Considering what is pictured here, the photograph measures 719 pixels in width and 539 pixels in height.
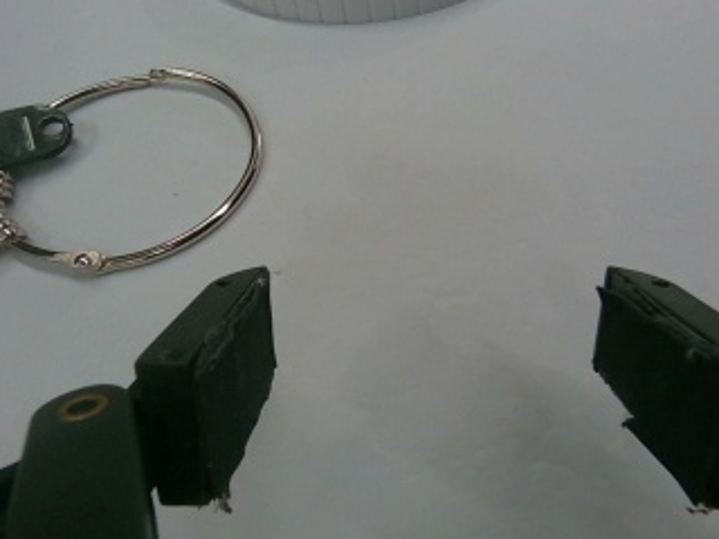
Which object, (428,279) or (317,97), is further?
(317,97)

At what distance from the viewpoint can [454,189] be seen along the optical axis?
0.155 m

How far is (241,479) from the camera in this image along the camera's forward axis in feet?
0.386

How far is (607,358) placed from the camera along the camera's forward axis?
0.090 meters

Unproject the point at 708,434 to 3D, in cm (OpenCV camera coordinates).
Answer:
(4.9, 2.3, 6.5)

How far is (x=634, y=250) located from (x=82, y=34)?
9.07 inches

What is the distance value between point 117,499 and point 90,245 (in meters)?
0.127

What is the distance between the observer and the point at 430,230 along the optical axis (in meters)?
0.148

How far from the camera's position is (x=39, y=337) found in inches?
5.57

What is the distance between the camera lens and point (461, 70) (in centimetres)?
18.2

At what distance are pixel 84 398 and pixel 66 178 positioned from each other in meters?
0.134

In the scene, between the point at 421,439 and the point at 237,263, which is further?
the point at 237,263

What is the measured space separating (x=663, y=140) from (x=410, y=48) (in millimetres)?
99

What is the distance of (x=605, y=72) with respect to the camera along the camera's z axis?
0.176m

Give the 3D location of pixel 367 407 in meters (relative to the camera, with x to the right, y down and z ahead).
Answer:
(0.002, 0.035, 0.123)

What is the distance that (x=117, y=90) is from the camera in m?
0.191

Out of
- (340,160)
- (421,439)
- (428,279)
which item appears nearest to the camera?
(421,439)
